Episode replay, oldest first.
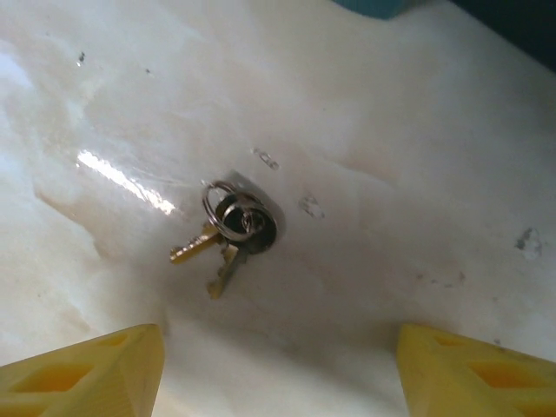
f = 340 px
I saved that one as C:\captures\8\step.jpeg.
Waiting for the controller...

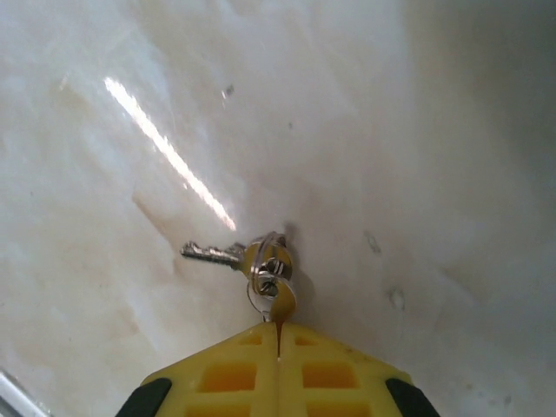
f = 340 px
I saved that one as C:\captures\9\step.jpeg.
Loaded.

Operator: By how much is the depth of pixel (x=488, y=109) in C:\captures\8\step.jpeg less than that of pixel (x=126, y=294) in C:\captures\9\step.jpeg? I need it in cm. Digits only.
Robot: 2.3
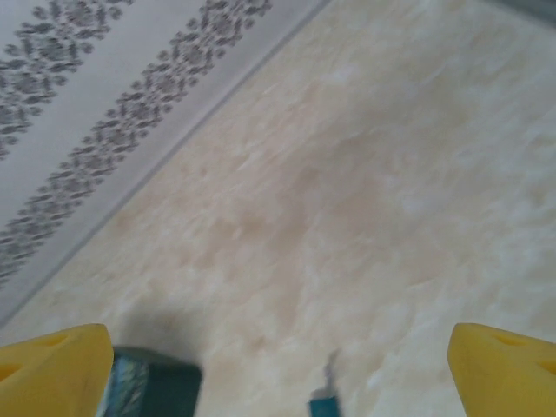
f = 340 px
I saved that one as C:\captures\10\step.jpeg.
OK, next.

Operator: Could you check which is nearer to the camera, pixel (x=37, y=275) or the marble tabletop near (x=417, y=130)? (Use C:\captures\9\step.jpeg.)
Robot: marble tabletop near (x=417, y=130)
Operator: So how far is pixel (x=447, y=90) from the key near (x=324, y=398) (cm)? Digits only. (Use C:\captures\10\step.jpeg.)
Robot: 30.4
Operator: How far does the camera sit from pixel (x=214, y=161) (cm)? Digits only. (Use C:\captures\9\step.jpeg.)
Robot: 8.5
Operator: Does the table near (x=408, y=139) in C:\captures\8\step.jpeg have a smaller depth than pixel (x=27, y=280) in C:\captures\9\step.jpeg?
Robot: Yep.
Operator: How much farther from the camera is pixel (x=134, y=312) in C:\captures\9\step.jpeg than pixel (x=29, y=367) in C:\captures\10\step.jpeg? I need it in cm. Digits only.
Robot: 3.3
